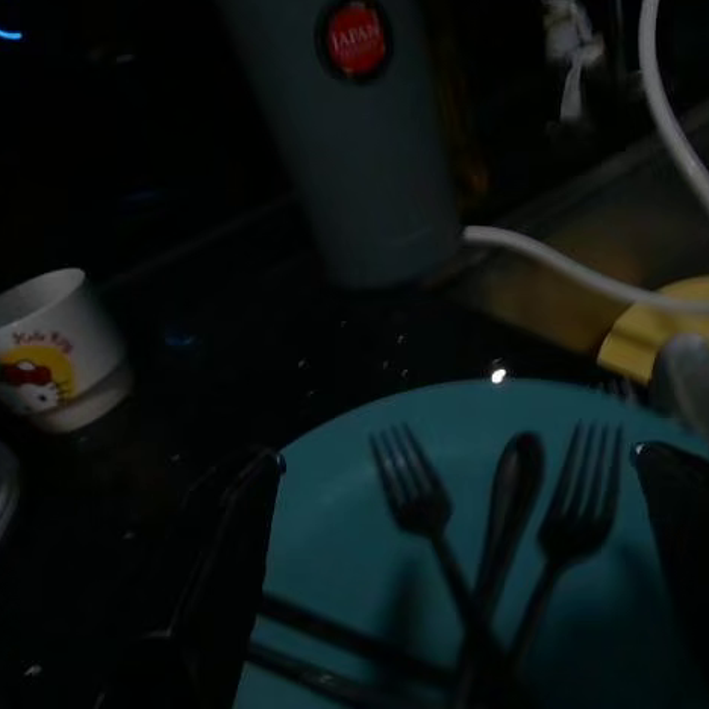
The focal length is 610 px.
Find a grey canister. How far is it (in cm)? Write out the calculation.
Position in the image: (355, 118)
Opposite edges: (276, 139), (438, 104)
Size in the image = sqrt((438 - 276)^2 + (139 - 104)^2) = 166 px
Physical size ≈ 10.7 cm
Depth = focal length * physical size / size in the image = 610 * 10.7 / 166 = 39.3 cm
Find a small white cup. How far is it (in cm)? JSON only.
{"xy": [46, 353], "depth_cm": 35.9}
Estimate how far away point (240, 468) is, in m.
0.096
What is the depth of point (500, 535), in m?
0.234
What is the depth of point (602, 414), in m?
0.246
